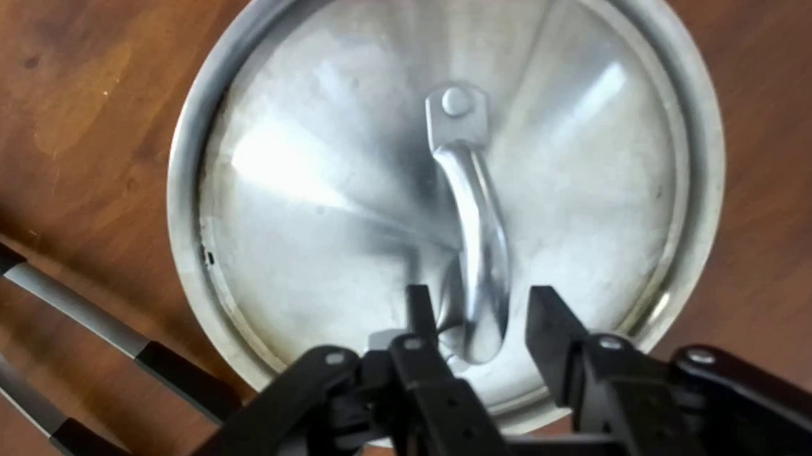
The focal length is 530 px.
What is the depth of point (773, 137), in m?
0.25
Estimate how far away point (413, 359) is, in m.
0.12
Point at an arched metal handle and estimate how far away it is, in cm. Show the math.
Position in the image: (476, 296)
Opposite edges: (462, 86), (478, 362)
Apparent size = sqrt((478 - 462)^2 + (362 - 86)^2) = 276 px
Actual size: about 8.5 cm
Distance = focal length * actual size / apparent size = 530 * 8.5 / 276 = 16.3 cm
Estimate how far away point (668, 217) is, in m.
0.19
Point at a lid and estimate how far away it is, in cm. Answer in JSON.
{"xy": [441, 145], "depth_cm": 16.1}
